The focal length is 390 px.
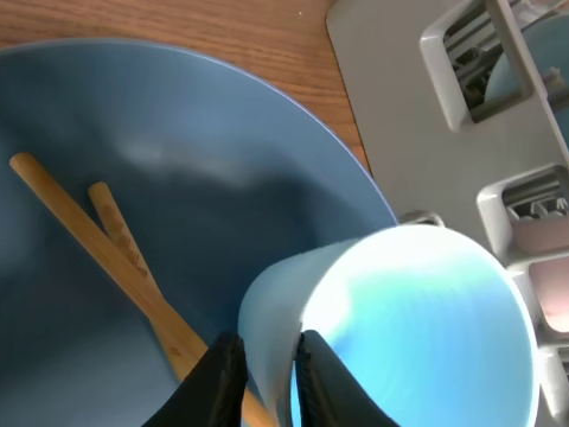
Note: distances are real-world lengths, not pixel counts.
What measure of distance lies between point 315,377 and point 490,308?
0.252 ft

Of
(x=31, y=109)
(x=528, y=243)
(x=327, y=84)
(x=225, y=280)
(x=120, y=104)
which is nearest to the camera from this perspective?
(x=31, y=109)

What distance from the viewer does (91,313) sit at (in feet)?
0.441

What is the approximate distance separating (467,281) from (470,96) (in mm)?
127

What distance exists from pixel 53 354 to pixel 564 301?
0.712 feet

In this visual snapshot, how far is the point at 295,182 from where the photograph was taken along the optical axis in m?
0.178

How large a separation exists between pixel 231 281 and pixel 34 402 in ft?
0.272

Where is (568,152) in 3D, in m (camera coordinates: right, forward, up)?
(0.125, 0.174, 0.027)

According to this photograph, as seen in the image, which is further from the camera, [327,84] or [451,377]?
[327,84]

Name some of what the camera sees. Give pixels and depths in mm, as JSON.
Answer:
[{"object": "light blue cup", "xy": [417, 320], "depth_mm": 140}, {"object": "blue plate", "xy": [2, 310], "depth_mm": 120}]

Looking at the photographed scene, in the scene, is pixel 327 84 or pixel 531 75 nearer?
pixel 531 75

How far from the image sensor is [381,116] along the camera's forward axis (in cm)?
24.7

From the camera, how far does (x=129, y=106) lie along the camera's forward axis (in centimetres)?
14.3

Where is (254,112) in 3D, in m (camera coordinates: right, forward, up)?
(-0.013, 0.161, 0.042)

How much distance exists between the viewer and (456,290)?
0.126 m

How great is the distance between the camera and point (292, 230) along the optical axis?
0.185 m

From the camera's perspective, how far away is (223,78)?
0.493ft

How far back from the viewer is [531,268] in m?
0.194
